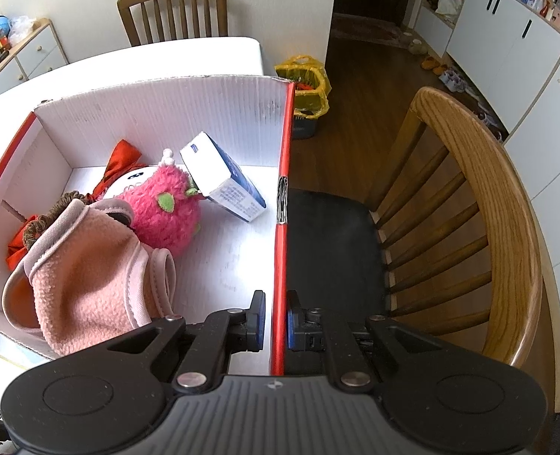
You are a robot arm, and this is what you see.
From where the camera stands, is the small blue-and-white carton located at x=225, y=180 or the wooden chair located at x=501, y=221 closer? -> small blue-and-white carton
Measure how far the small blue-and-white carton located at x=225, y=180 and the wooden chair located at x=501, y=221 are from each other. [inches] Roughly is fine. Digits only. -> 13
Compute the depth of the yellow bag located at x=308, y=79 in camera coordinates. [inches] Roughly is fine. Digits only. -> 46
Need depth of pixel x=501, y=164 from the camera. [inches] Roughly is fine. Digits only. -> 11
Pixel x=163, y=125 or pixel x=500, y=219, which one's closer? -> pixel x=163, y=125
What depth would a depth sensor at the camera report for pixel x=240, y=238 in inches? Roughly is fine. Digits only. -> 10
